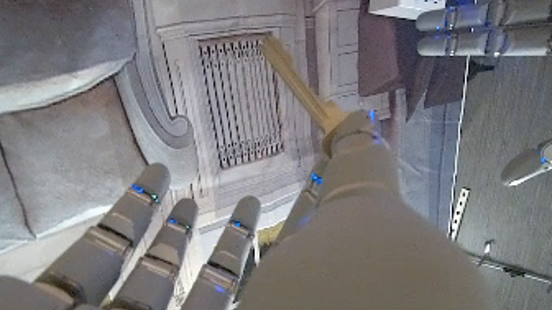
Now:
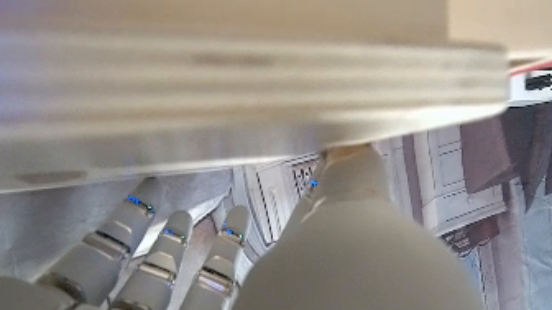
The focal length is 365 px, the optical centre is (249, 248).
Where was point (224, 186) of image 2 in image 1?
[127, 49]
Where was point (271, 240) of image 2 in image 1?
[176, 113]
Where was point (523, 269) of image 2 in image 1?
[398, 172]
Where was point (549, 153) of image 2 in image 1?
[431, 70]
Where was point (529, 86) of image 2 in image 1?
out of view
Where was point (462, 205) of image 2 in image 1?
[354, 107]
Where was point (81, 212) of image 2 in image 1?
out of view
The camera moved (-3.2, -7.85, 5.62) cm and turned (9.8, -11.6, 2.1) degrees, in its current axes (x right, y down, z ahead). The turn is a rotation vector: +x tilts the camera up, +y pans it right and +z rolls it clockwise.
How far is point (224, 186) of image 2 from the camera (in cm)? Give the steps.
In image 1: (127, 49)
Lens distortion: small, but non-square pixels can throw off triangulation
Depth ≈ 50.0 cm
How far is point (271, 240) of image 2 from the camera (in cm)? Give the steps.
In image 1: (176, 113)
Lens distortion: small, but non-square pixels can throw off triangulation
Depth ≈ 53.6 cm
